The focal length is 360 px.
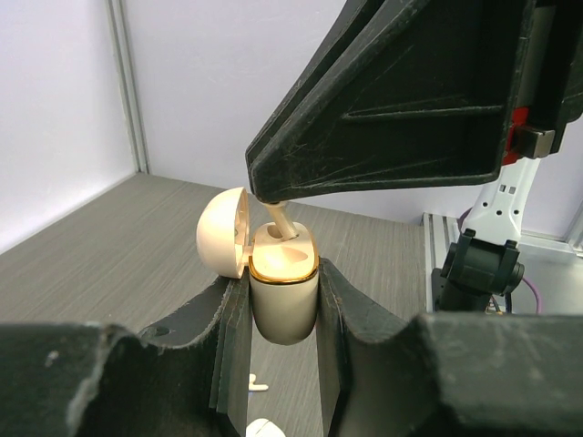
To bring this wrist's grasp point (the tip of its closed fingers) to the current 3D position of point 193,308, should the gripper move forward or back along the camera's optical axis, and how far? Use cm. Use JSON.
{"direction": "back", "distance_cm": 6.0}

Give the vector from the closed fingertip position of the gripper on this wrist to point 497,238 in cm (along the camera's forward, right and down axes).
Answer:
(28.4, 25.4, 0.3)

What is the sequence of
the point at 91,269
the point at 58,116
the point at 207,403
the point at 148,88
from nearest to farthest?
1. the point at 207,403
2. the point at 91,269
3. the point at 58,116
4. the point at 148,88

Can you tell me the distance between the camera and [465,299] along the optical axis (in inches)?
19.13

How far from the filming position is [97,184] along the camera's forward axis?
2.729ft

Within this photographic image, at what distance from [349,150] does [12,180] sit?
741mm

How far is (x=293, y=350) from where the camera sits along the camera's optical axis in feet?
1.526

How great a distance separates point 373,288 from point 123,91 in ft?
2.374

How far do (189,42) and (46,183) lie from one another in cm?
41.3

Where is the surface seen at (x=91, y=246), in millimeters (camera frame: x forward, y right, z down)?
(636, -360, 46)

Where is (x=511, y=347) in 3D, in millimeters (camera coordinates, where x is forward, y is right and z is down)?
(33, 21, 12)

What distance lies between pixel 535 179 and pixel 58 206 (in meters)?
0.974

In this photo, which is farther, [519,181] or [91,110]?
[91,110]

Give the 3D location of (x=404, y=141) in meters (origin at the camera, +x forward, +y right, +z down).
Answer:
(0.117, 0.037, -0.026)

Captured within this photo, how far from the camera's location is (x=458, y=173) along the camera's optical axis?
0.390 ft

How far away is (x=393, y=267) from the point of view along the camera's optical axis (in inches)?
24.86

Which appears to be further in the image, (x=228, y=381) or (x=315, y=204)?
(x=315, y=204)

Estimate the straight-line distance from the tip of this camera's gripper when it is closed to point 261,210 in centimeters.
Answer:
63.6

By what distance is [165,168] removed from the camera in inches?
36.76

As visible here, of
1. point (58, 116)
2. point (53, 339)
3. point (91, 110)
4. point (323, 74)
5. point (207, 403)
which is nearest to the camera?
point (53, 339)

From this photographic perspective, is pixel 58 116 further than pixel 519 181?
Yes

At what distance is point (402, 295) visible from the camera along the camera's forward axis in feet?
1.867

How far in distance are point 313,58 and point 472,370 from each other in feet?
0.397

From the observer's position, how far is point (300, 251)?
117 mm

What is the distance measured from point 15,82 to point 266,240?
72.0cm

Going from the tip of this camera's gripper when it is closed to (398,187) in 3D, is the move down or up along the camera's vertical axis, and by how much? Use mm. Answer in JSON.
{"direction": "up", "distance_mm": 30}

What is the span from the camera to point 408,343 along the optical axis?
40 mm
